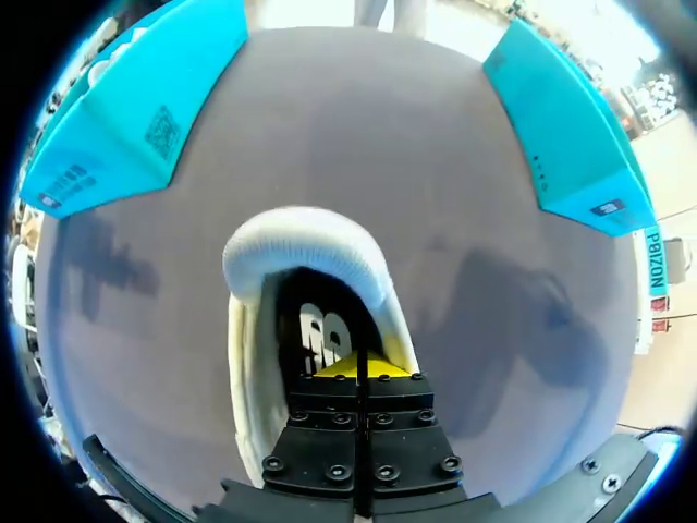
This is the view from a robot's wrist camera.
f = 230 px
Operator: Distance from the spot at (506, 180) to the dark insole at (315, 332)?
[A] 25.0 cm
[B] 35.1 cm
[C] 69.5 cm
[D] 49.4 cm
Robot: [A] 25.0 cm
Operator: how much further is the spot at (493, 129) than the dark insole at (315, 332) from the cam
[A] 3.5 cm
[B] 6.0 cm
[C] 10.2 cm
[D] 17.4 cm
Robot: [C] 10.2 cm
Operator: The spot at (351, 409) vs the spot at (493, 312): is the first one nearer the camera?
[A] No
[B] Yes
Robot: [B] Yes
